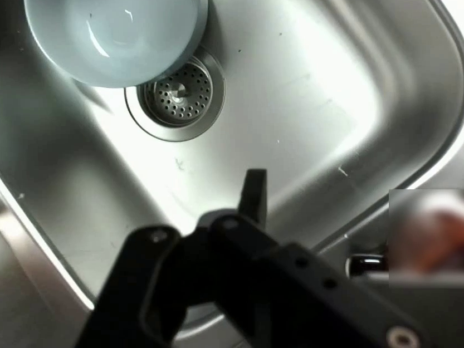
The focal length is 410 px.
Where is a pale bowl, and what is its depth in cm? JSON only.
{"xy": [116, 14], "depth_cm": 46.2}
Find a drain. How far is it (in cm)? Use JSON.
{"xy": [180, 92], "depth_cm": 46.1}
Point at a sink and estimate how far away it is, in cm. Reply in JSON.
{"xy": [288, 87], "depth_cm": 44.3}
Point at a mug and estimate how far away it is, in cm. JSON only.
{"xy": [368, 265], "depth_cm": 27.6}
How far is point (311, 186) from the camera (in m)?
0.441
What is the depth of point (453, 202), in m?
0.265
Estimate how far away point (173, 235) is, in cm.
10.9
